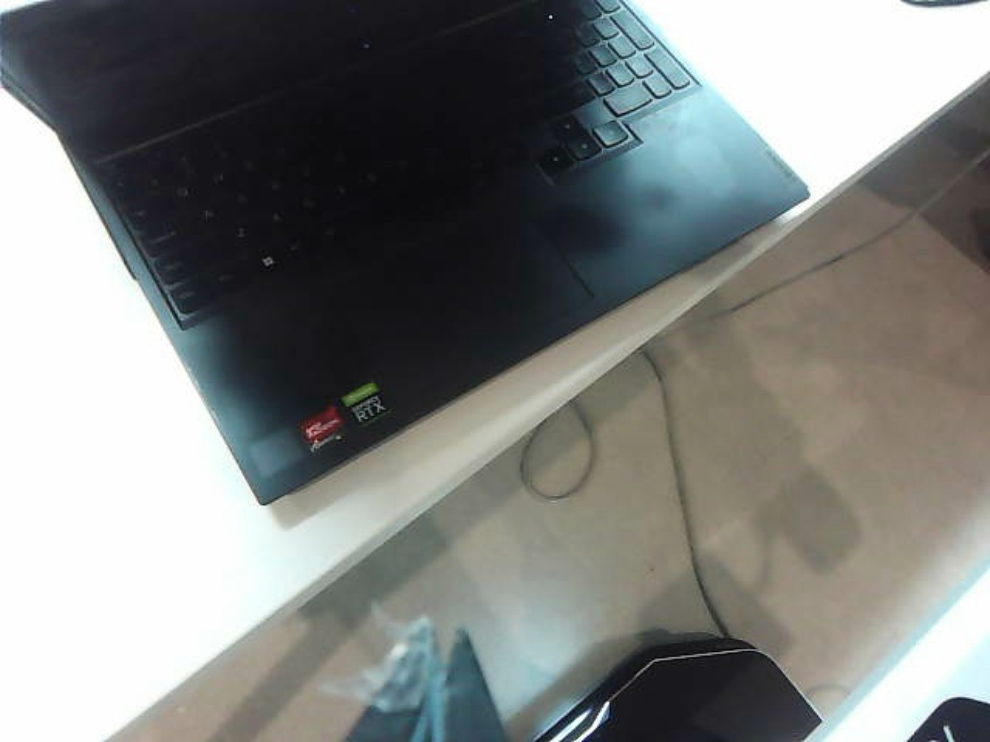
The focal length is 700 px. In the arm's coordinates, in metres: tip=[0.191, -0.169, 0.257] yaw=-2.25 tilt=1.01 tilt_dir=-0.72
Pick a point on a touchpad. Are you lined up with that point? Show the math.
Touchpad: at (449, 277)
Where the gripper would land if lowered vertically: (449, 723)
Error right in the image ~ -0.012 m
Error up in the image ~ 0.211 m
Image right, in the arm's axes = (cos(yaw), sin(yaw)) = (cos(-2.25), sin(-2.25)) = (-0.628, -0.778)
Image up, in the arm's axes = (-sin(yaw), cos(yaw)) = (0.778, -0.628)
Move = error right * image right + error up * image up = -0.012 * (-0.628, -0.778) + 0.211 * (0.778, -0.628) = (0.172, -0.123) m
New position = tip + move = (0.191, -0.169) + (0.172, -0.123) = (0.363, -0.292) m
Distance to move = sqrt(0.172**2 + (-0.123)**2) = 0.211 m
Lined up (within 0.02 m)? 0.211 >= 0.02, so no
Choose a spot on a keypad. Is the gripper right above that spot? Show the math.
Keypad: at (627, 62)
Where the gripper would land if lowered vertically: (449, 723)
Error right in the image ~ 0.093 m
Error up in the image ~ 0.382 m
Image right, in the arm's axes = (cos(yaw), sin(yaw)) = (cos(-2.25), sin(-2.25)) = (-0.628, -0.778)
Image up, in the arm's axes = (-sin(yaw), cos(yaw)) = (0.778, -0.628)
Move = error right * image right + error up * image up = 0.093 * (-0.628, -0.778) + 0.382 * (0.778, -0.628) = (0.239, -0.312) m
New position = tip + move = (0.191, -0.169) + (0.239, -0.312) = (0.430, -0.481) m
Distance to move = sqrt(0.239**2 + (-0.312)**2) = 0.393 m
Lined up (within 0.02 m)? 0.393 >= 0.02, so no
